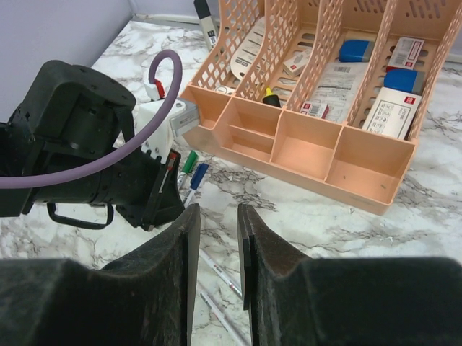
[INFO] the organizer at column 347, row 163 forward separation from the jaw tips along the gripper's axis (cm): 19.2
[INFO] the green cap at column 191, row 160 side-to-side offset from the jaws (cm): 5.7 to the left
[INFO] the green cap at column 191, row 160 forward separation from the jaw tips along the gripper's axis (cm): 24.1
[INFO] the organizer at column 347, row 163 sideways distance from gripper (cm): 17.9 to the right
